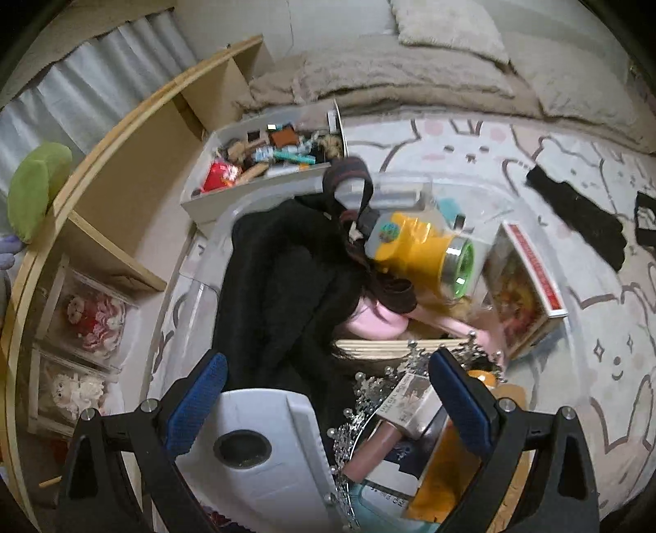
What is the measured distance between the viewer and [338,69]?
517 millimetres

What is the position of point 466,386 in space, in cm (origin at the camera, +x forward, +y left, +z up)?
(7.7, -5.2, -3.9)

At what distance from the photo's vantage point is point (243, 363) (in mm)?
137

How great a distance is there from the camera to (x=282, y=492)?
10.7 cm

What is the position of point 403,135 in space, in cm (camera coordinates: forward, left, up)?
(51.6, -18.8, 35.2)

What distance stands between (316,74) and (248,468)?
812mm

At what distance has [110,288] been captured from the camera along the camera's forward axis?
0.364 m

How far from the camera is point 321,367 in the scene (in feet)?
0.480

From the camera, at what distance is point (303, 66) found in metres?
0.564

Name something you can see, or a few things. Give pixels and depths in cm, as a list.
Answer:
- red-edged box (529, 286): 12.5 cm
- yellow flashlight (427, 253): 16.7 cm
- white scraper (262, 446): 10.9 cm

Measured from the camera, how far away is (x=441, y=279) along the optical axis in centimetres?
16.1

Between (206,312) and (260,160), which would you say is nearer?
(206,312)

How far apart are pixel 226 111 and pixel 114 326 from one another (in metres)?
0.779

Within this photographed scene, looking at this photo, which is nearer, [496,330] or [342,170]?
[342,170]

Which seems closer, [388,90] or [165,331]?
[165,331]

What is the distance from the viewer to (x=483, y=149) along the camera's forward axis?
17.14 inches

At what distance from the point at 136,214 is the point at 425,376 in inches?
29.80

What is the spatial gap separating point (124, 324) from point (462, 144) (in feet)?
2.739
